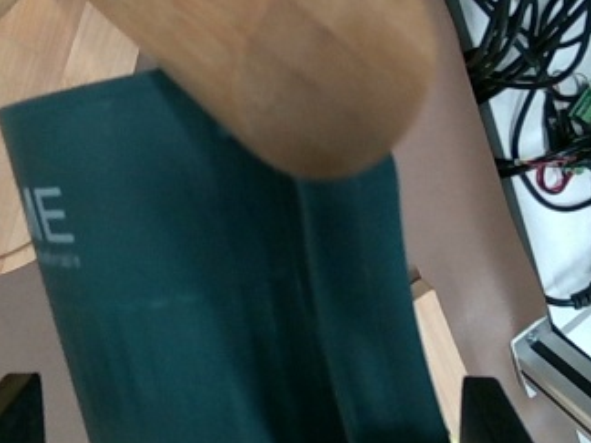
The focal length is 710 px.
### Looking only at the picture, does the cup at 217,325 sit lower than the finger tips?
no

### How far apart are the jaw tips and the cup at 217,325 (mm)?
53 millimetres

